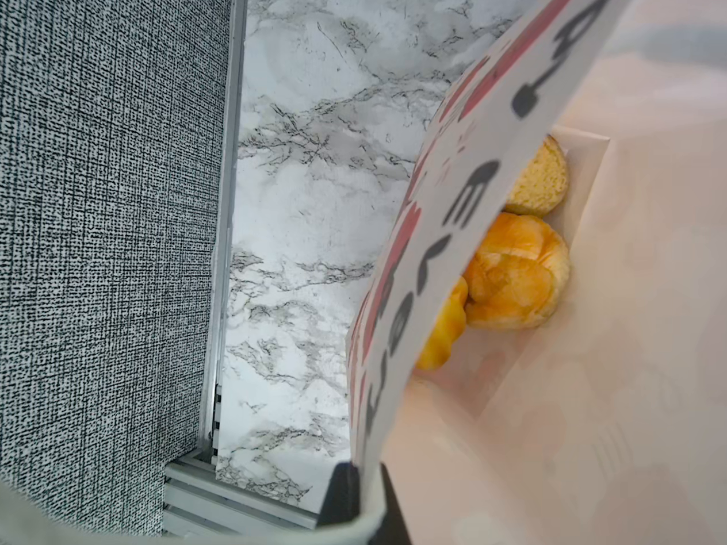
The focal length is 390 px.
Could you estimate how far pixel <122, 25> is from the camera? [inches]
13.3
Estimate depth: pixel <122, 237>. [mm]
360
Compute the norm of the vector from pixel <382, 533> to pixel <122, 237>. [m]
0.379
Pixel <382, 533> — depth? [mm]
71
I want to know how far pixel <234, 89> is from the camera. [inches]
16.6
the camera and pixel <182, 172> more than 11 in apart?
Yep.
